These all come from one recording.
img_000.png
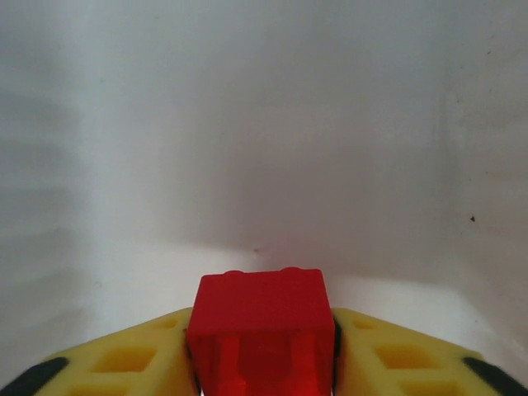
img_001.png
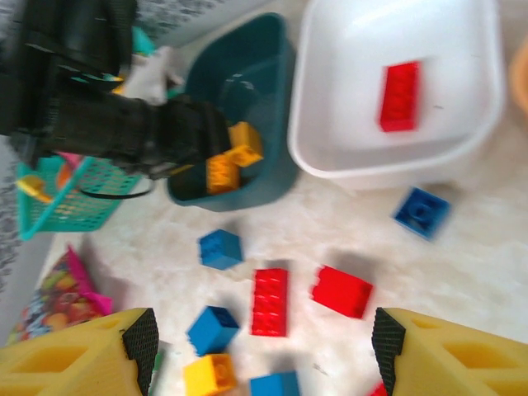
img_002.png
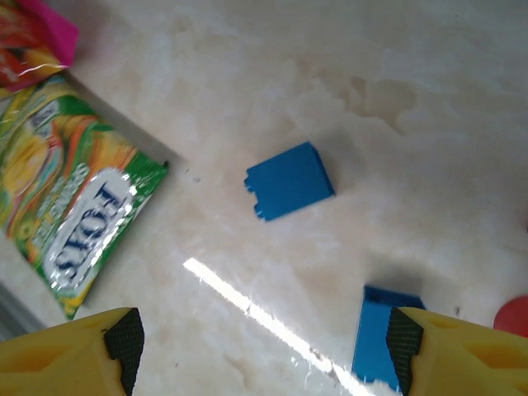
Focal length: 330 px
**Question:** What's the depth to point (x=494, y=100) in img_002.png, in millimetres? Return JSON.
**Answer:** {"result_mm": 172}

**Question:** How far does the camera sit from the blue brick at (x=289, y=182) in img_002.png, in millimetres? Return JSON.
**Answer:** {"result_mm": 173}

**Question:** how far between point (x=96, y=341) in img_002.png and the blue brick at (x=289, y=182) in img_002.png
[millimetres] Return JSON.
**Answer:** {"result_mm": 121}

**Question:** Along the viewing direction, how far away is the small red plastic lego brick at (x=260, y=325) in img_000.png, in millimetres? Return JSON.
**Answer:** {"result_mm": 72}

